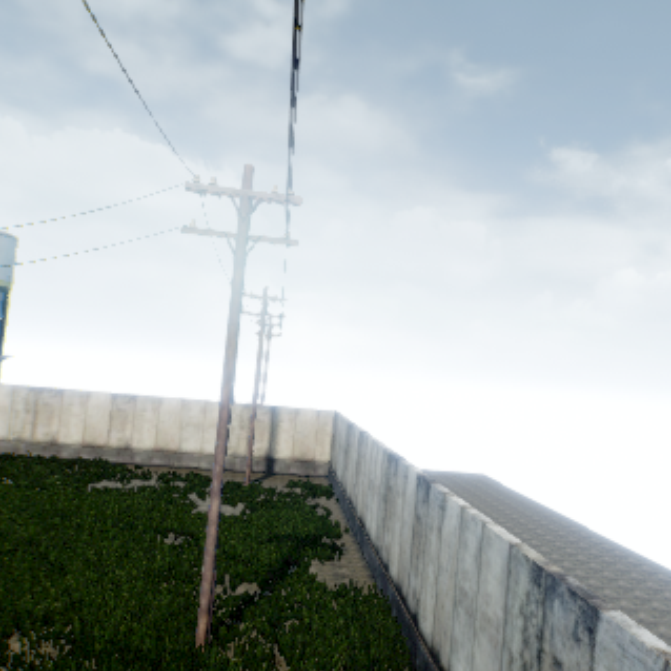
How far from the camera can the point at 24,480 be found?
28.8 metres

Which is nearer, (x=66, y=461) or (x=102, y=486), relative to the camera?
(x=102, y=486)

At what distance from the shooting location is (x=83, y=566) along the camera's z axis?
56.5 ft

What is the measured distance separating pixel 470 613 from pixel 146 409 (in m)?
29.4

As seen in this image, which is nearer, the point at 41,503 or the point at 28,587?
the point at 28,587

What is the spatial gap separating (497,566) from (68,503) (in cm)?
2022

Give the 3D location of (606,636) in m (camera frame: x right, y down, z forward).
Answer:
(2.58, 2.85, 6.10)

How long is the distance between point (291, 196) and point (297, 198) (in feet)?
0.44

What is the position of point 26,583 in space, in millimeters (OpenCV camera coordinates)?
(-7169, 5886, 16320)

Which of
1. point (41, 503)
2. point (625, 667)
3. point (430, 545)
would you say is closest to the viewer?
point (625, 667)

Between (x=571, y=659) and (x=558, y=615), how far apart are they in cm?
50

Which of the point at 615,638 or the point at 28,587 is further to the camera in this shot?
the point at 28,587

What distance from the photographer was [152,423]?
3700 centimetres

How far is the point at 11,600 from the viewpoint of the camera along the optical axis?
50.2ft

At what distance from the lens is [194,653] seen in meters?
13.0

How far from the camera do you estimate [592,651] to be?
634 cm

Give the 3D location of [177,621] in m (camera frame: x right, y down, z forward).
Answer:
(-3.33, 6.22, 14.71)

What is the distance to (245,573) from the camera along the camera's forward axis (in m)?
18.3

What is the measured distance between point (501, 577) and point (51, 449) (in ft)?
106

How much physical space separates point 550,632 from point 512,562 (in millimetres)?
1393

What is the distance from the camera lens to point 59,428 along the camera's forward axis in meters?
36.6

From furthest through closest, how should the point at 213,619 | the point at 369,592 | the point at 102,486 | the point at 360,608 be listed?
the point at 102,486
the point at 369,592
the point at 360,608
the point at 213,619

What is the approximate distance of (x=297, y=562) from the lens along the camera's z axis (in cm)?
2011
